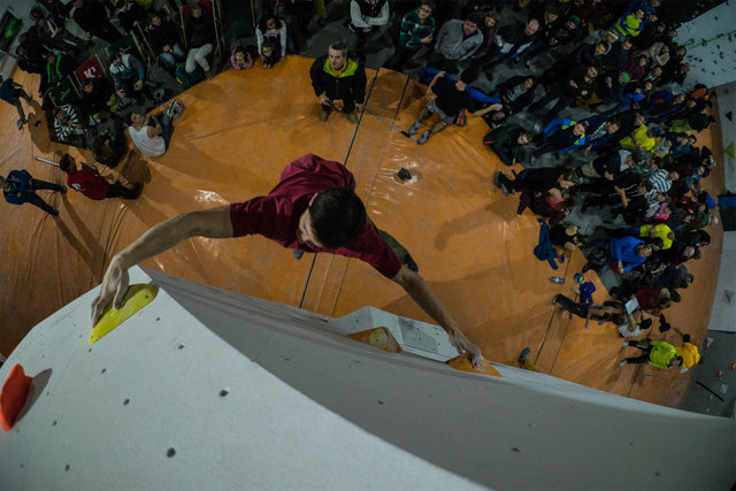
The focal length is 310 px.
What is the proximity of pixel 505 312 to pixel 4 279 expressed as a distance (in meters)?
7.37

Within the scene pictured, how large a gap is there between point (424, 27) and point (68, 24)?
6.56m

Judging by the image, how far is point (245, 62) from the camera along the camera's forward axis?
4.84 metres

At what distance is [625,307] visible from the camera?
4.70 meters

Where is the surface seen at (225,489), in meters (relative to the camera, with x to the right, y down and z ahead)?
(-0.35, 0.60, 0.76)

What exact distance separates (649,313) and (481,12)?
221 inches

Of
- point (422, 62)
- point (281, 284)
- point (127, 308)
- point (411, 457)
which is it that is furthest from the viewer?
point (422, 62)

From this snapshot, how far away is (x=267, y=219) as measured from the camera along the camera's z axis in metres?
2.01

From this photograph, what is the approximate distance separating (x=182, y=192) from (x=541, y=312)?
18.3 ft

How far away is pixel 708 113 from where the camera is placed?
6527mm

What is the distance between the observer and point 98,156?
14.7 ft

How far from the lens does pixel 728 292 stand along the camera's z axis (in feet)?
18.9

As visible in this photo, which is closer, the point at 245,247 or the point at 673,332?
the point at 245,247

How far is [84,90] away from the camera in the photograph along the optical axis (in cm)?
461

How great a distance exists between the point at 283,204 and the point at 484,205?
142 inches

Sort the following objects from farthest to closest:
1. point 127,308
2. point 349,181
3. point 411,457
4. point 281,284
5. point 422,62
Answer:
point 422,62 > point 281,284 > point 349,181 > point 127,308 > point 411,457

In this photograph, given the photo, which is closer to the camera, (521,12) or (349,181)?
(349,181)

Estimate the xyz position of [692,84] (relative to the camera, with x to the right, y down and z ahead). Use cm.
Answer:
(685, -339, 646)

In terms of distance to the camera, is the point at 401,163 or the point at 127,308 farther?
the point at 401,163

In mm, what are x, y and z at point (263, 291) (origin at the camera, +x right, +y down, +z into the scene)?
(-1441, 637, 4242)

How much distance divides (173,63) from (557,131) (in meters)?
6.20

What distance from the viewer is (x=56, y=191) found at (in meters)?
4.59

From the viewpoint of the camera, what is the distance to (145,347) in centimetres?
112
